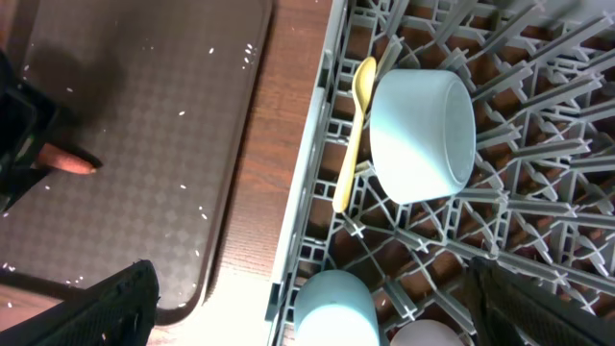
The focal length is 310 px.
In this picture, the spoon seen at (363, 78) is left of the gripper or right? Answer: right
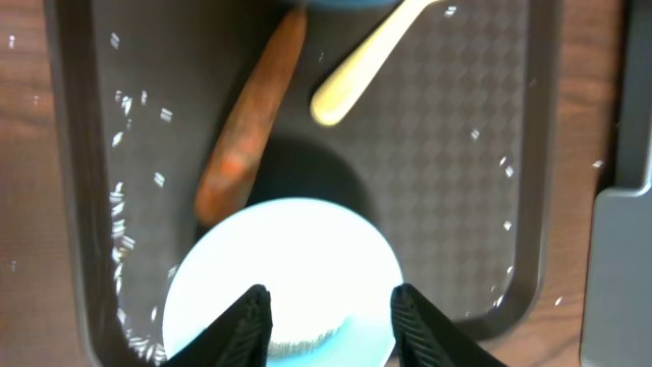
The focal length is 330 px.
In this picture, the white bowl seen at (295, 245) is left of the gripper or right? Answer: left
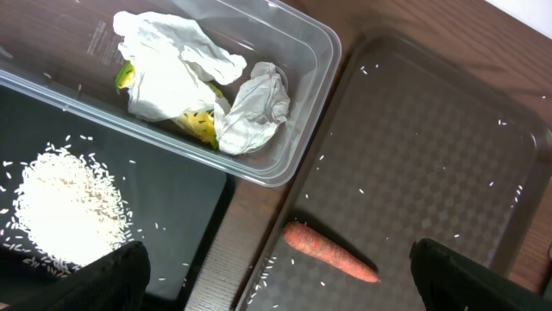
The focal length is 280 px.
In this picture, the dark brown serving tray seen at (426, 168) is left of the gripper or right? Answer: right
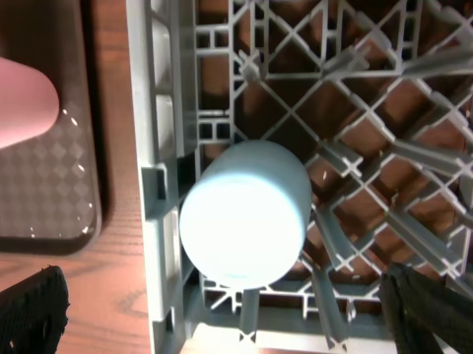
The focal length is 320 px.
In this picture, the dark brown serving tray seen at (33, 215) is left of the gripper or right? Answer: left
